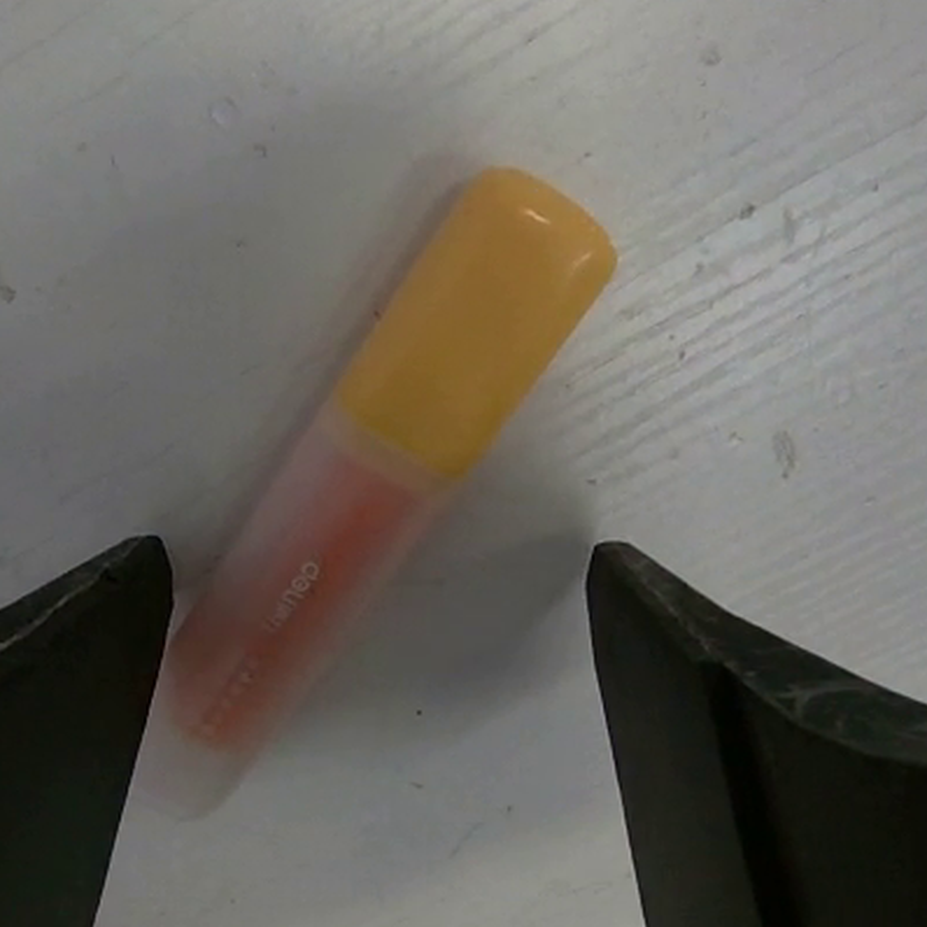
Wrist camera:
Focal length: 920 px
Measured from the fingertips, the yellow-capped translucent marker at (515, 262) is 2.1 inches away.
